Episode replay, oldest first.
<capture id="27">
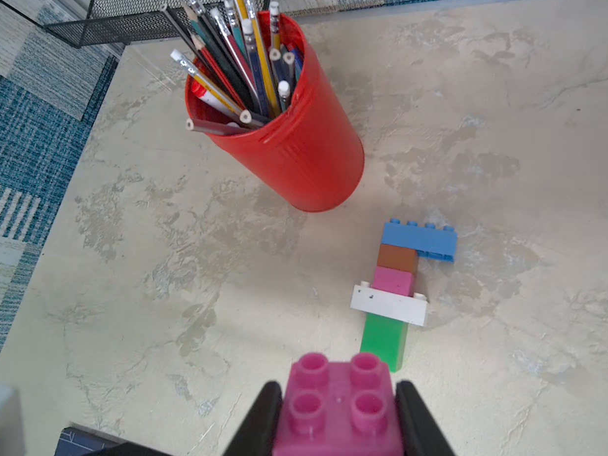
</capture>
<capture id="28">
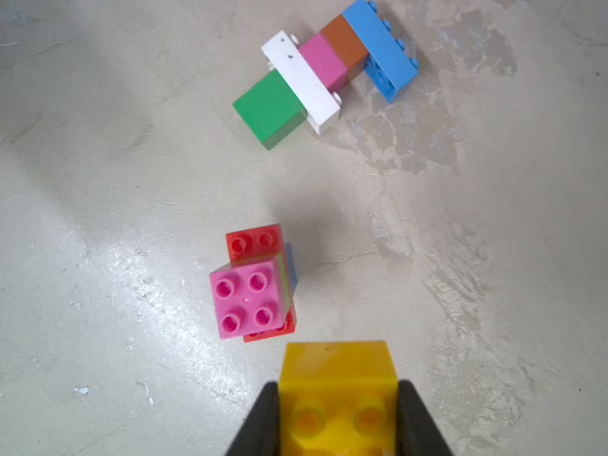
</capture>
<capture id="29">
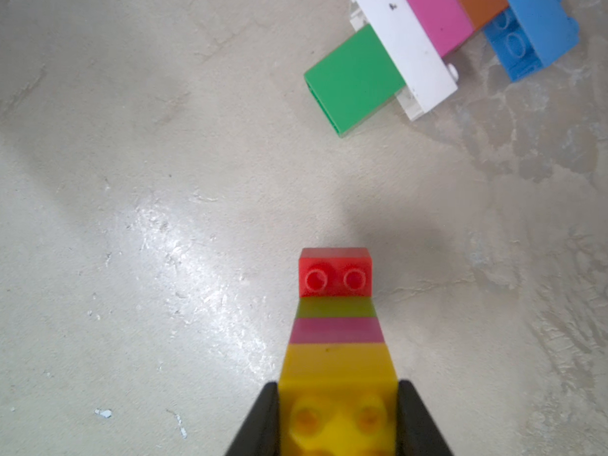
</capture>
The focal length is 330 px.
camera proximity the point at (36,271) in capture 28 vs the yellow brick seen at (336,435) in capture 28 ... The yellow brick seen at (336,435) in capture 28
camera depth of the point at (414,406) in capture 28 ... 81mm
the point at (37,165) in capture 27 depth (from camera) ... 599mm
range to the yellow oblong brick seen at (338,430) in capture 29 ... 86mm
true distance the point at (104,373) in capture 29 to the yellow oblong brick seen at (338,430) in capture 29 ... 205mm
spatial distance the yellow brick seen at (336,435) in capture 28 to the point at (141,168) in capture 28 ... 250mm
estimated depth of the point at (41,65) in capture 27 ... 586mm
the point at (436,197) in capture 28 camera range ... 263mm
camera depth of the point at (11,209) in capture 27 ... 577mm
